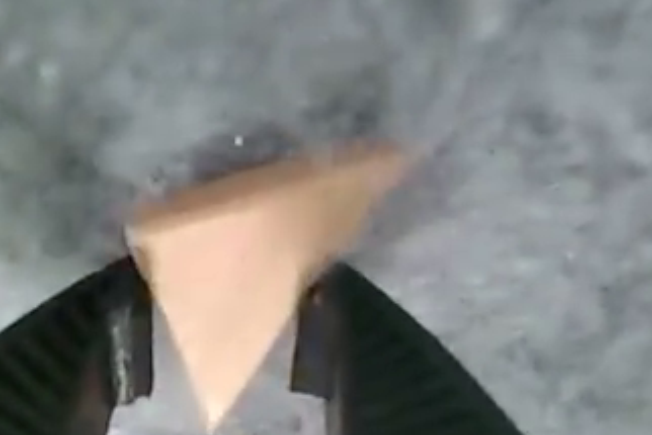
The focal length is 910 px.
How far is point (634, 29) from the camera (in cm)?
10.7
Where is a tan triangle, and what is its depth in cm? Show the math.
Location: (254, 231)
Edges: (177, 194), (305, 289)
Span in pixels = √((305 − 177)² + (289 − 194)²) = 159 px
Actual span ≈ 2.0 cm
Distance from the camera = focal length × actual span / span in pixels = 910 × 2.0 / 159 = 11.4 cm
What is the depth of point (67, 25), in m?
0.107
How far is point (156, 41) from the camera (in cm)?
10.8
